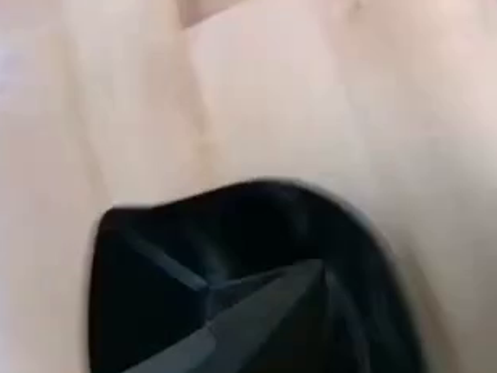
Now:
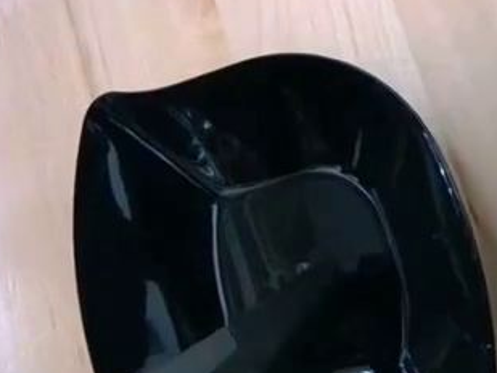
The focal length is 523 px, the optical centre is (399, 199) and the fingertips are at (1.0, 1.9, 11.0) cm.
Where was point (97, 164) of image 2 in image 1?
[108, 265]
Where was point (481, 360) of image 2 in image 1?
out of view
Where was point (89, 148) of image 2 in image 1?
[102, 251]
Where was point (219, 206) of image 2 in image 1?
[209, 298]
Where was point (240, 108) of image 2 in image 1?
[230, 220]
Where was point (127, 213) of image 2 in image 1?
[133, 305]
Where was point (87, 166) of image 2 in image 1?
[101, 266]
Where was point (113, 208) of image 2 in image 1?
[121, 301]
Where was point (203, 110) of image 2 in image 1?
[196, 222]
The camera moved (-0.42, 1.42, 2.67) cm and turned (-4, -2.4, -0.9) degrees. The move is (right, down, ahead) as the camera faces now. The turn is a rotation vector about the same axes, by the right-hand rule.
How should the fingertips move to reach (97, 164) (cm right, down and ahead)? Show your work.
In image 1: (108, 265)
Lens distortion: small
With the camera's turn undone = (108, 265) rotated by (4, 2.4, 0.9) degrees = (137, 223)
Shift in y = 223 - 164 = 59 px
Pixels from centre = 223 - 199 = 24 px
Depth = (focal length · move down - pixels from centre · move ahead) / shift = (523 · 1.42 - 24 · 2.67) / 59 = (742.66 - 64.08) / 59 = 678.58 / 59 = 11.5 cm
Right of the camera = (x - centre x) · depth / focal length = (97 - 399) · 11.5 / 523 = -6.6 cm
Down from the camera = (y - centre y) · depth / focal length = (164 - 199) · 11.5 / 523 = -0.8 cm
Offset = (right, down, depth) - fingertips = (-6.6, -0.8, 11.5) - (1.0, 1.9, 11.0) = (-7.6, -2.7, 0.5) cm
Between the fingers? no
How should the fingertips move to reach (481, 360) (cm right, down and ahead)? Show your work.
In image 1: out of view, so can't triangulate
Depth ≈ 9.9 cm
Right of the camera = (x - centre x) · depth / focal length = (481 - 399) · 9.9 / 523 = 1.6 cm
Down from the camera = (y - centre y) · depth / focal length = (360 - 199) · 9.9 / 523 = 3.0 cm
Offset = (right, down, depth) - fingertips = (1.6, 3.0, 9.9) - (1.0, 1.9, 11.0) = (0.6, 1.1, -1.1) cm
Between the fingers? yes
